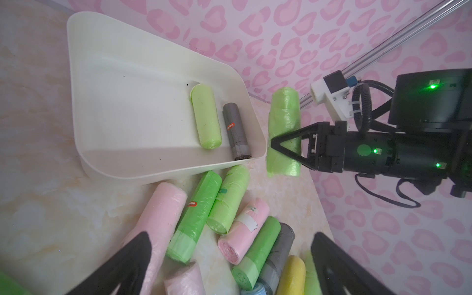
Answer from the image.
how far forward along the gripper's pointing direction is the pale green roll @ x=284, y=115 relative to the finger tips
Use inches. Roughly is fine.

7 in along the approach axis.

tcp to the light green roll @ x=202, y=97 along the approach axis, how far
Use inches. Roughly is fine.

About 13 in along the axis.

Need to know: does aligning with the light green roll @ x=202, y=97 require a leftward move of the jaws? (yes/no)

Yes.

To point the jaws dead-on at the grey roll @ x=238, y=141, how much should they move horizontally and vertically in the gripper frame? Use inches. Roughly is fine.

Move the gripper 1 in to the right and 3 in down.

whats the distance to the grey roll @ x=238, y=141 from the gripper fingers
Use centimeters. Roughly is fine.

Around 32 cm, I'd say.

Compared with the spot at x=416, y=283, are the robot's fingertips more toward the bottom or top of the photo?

The robot's fingertips are nearer the top of the photo than the spot at x=416, y=283.

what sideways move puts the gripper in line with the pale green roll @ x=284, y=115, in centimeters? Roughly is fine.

Approximately 8 cm to the right.

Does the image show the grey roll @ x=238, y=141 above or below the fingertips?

In the image, the grey roll @ x=238, y=141 is above the fingertips.

